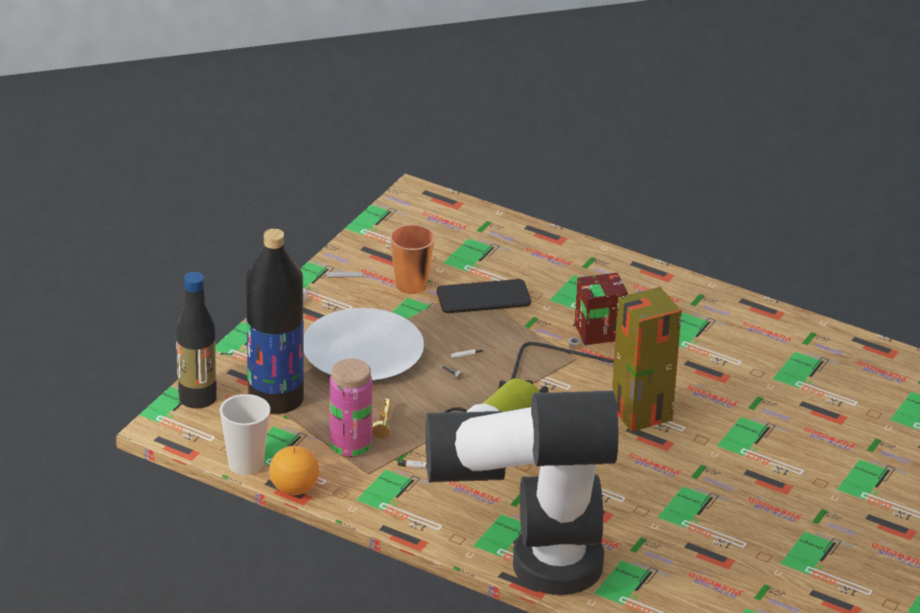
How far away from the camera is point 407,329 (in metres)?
4.88

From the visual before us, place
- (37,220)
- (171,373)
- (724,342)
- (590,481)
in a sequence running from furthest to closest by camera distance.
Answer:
(37,220)
(171,373)
(724,342)
(590,481)

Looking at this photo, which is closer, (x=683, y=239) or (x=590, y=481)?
(x=590, y=481)

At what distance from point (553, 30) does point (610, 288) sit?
274.5 centimetres

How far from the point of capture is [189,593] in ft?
18.92

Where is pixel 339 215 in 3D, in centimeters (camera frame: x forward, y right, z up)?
(682.9, -27.2, 20.7)

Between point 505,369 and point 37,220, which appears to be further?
point 37,220

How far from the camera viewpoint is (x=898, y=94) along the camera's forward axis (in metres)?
7.32

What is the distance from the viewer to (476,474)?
4.41m

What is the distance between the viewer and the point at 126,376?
20.723 feet

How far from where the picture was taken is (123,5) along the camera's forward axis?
7.26 meters

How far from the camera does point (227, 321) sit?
21.279 feet

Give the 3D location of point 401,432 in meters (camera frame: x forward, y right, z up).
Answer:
(4.690, -0.092, -0.196)

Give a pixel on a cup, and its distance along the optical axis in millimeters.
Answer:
[245, 432], 4537 millimeters

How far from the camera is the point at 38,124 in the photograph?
7.10 meters

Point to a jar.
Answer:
(351, 407)

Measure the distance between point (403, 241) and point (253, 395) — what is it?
1.439 feet

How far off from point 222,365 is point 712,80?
2786mm

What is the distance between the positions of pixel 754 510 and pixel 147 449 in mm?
936
